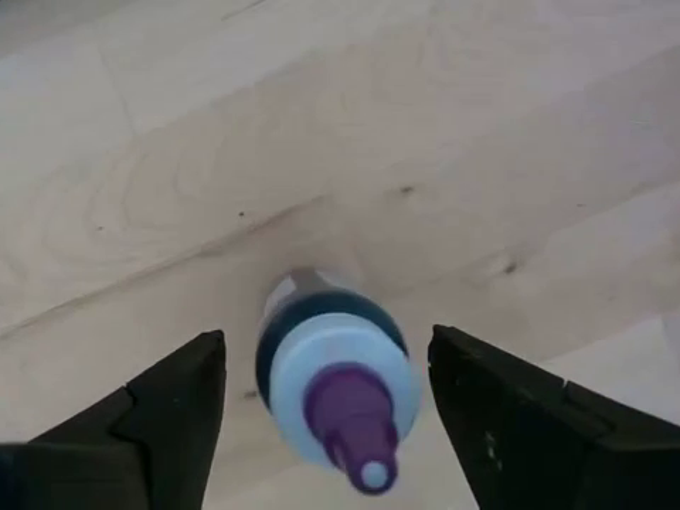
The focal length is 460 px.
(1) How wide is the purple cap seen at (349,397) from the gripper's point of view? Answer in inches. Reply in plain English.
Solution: The physical width of the purple cap seen at (349,397) comes out to 0.5 inches.
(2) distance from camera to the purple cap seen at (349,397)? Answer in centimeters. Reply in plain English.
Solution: Relative to the camera, the purple cap seen at (349,397) sits at a depth of 7.6 centimeters.
